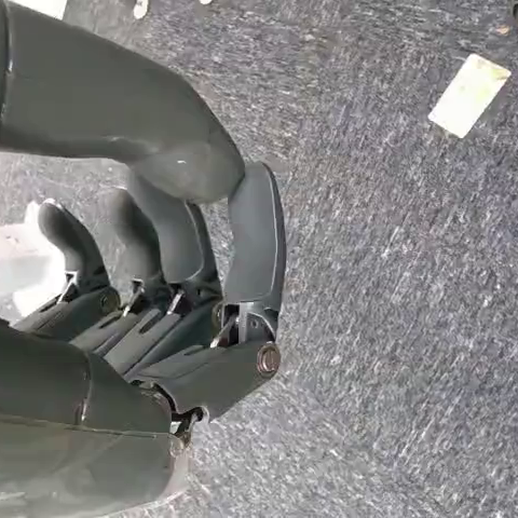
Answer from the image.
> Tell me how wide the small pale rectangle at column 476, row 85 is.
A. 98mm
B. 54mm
B.
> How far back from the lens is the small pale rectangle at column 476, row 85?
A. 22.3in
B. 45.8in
A.
